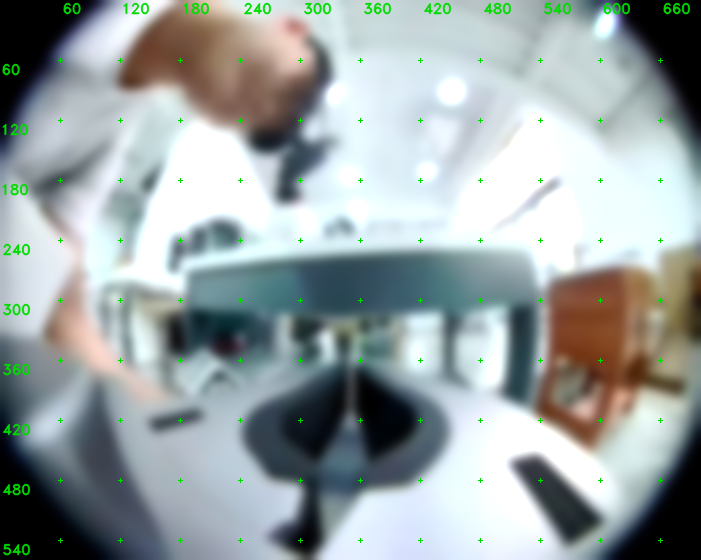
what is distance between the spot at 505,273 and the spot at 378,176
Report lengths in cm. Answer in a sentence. I'd say 647.4 centimeters.
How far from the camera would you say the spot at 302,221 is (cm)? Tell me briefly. Close to 94.9 centimeters.
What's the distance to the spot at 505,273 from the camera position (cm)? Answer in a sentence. It's 17.9 centimeters away.
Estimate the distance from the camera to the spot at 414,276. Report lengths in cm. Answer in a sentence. The spot at 414,276 sits about 20.1 centimeters away.
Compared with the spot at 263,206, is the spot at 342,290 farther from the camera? No.
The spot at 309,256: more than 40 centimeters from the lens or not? No.
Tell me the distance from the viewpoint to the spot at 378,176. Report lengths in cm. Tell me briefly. About 537.8 centimeters.
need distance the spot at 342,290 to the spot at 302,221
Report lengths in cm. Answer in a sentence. It's about 87.2 centimeters.
